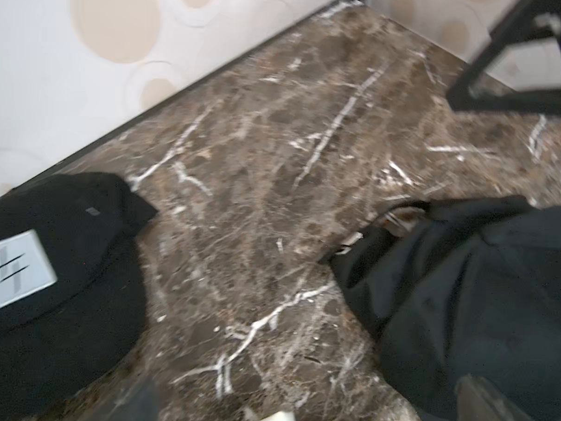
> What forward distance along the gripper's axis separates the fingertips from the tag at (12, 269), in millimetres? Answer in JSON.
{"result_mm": 159}
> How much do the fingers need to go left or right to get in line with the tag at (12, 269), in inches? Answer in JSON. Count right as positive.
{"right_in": -10.0}
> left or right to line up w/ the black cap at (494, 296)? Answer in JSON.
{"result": "right"}
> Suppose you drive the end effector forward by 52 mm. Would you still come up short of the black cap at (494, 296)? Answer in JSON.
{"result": true}
